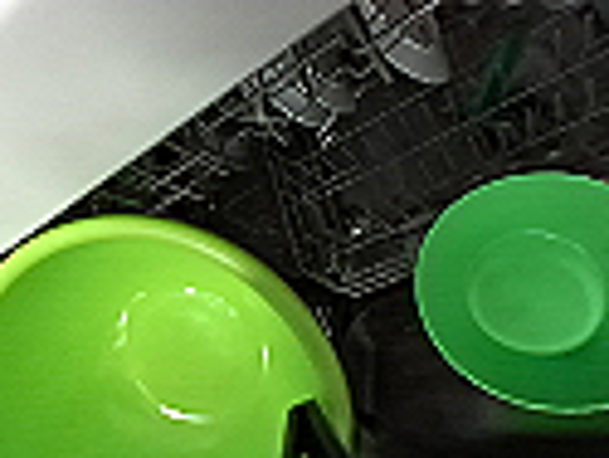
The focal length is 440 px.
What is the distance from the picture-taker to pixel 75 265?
0.158 m

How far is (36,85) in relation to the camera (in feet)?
0.375

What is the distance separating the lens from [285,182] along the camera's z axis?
674mm

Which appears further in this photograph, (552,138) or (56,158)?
(552,138)

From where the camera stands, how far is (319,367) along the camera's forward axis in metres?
0.155

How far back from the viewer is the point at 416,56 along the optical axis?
1.891 ft

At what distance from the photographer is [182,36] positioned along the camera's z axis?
11.4 centimetres

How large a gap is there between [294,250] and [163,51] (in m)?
0.502

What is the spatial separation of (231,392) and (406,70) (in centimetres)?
49.9

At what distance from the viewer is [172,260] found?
163 mm

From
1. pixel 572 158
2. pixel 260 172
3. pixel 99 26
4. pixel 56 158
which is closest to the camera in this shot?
pixel 99 26

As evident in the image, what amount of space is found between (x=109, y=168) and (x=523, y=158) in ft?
1.762

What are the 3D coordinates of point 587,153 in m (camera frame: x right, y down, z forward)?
(0.316, -0.085, 0.524)

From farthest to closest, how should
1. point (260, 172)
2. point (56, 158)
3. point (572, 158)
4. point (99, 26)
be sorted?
point (260, 172) > point (572, 158) > point (56, 158) > point (99, 26)

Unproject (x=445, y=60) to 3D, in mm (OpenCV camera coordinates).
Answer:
(186, -224, 603)

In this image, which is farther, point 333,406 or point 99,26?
point 333,406

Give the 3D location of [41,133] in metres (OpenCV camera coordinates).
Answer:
(-0.082, -0.030, 0.130)

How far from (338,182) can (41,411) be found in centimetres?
57.0

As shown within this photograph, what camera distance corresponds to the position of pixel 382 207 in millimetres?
663

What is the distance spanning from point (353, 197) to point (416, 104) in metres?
0.160

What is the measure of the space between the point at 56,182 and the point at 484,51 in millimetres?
573

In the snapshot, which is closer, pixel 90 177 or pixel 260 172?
pixel 90 177

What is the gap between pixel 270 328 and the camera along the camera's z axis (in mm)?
166
